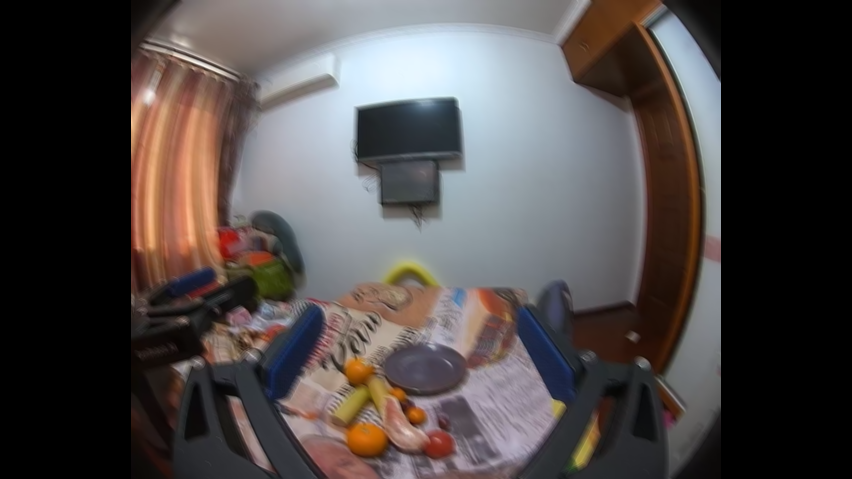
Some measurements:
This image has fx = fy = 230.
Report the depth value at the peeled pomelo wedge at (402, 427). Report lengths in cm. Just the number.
26.2

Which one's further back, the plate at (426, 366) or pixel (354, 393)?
plate at (426, 366)

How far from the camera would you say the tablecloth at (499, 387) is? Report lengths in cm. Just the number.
38.7

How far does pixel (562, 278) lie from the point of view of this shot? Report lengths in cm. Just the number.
150.3

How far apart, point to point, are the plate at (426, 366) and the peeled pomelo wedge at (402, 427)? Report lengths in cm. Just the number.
22.2

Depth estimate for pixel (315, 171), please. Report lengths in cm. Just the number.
159.0

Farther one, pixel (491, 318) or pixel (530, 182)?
pixel (530, 182)

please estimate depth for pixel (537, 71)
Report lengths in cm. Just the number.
125.0

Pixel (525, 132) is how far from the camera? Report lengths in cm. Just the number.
137.2

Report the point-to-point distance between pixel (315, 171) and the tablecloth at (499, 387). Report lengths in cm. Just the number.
178.0

